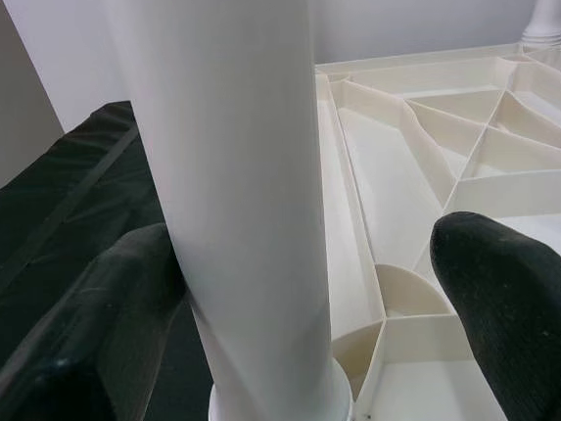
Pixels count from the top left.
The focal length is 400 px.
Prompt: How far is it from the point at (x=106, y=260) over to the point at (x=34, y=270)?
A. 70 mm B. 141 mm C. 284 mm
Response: C. 284 mm

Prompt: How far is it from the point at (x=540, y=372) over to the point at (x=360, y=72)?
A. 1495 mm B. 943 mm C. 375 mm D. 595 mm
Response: C. 375 mm

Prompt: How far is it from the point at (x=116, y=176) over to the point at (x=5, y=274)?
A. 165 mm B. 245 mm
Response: A. 165 mm

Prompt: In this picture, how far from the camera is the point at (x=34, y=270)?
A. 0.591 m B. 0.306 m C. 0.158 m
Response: B. 0.306 m

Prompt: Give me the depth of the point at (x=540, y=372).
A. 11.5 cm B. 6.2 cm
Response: B. 6.2 cm

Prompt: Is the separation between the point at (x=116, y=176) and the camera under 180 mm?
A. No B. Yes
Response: A. No

